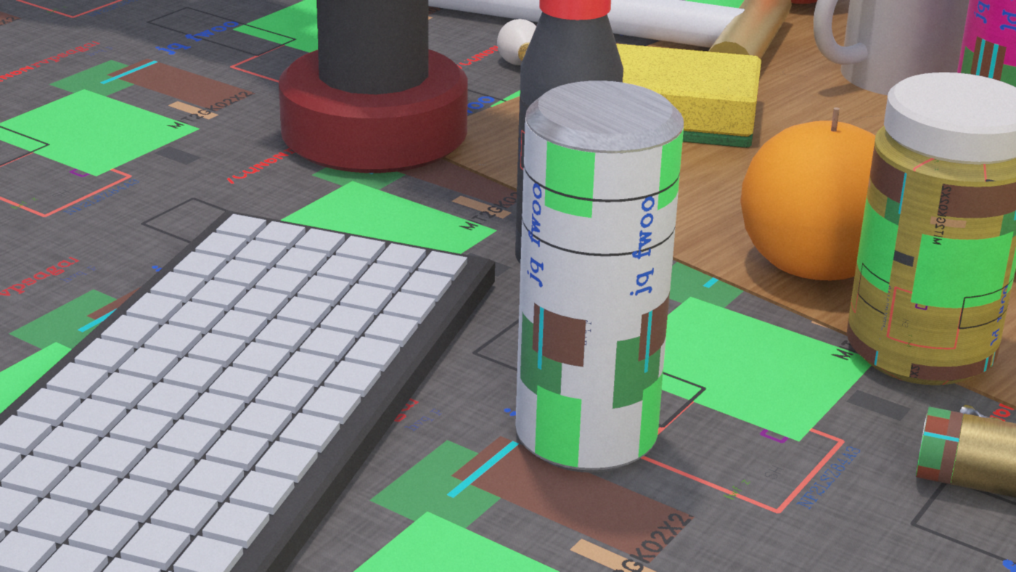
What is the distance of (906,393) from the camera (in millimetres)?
641

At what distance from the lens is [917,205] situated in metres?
0.605

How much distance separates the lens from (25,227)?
2.445 ft

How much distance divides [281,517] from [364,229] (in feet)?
0.771

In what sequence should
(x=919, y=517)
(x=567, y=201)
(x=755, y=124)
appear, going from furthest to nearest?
(x=755, y=124) > (x=919, y=517) > (x=567, y=201)

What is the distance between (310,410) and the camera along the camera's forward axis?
1.938 feet

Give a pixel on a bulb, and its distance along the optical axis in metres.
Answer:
[515,40], 0.915 metres

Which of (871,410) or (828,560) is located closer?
(828,560)

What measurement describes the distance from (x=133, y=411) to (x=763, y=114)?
420 millimetres

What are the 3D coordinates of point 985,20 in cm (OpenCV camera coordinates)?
(22.7, -12.6, 77.3)

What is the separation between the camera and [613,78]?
2.226 feet

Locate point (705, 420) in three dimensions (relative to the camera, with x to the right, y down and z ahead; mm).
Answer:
(76, 51, 621)

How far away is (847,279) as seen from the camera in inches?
28.28

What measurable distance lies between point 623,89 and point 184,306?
0.209 metres

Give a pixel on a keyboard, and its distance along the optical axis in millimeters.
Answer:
(226, 400), 595 millimeters

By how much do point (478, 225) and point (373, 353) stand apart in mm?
148

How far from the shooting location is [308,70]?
0.822 meters

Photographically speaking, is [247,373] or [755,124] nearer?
[247,373]

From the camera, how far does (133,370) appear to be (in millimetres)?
611
